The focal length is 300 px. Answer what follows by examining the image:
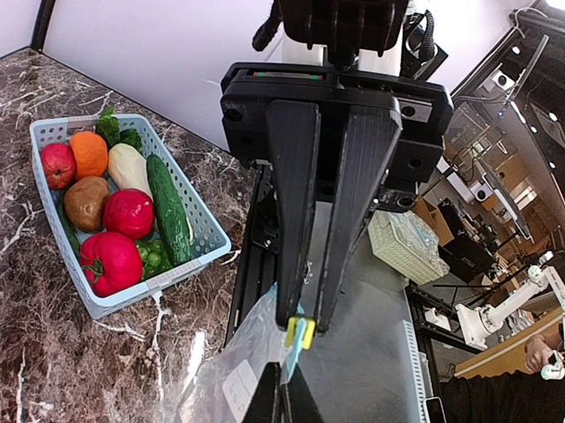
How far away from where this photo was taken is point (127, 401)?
0.271m

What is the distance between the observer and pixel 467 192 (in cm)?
69.9

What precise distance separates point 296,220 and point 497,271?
470.5 cm

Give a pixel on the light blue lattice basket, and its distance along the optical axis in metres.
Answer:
(131, 290), 0.288 metres

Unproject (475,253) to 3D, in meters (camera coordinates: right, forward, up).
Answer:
(2.421, 3.083, -0.492)

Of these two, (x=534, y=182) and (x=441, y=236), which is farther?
(x=534, y=182)

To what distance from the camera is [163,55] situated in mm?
625

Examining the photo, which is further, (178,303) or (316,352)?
(316,352)

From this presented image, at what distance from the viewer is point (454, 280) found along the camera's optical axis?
10.424 ft

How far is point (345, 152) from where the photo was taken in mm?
100

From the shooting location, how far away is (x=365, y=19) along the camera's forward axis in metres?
0.070

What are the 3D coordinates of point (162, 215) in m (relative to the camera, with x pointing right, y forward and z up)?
(-0.145, 0.374, -0.004)

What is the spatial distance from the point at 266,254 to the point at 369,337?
11.03 inches

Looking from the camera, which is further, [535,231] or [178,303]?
[535,231]

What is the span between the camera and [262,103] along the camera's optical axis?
0.377ft

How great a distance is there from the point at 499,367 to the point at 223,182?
2.222 meters

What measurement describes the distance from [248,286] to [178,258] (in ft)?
0.543

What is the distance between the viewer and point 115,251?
0.952ft
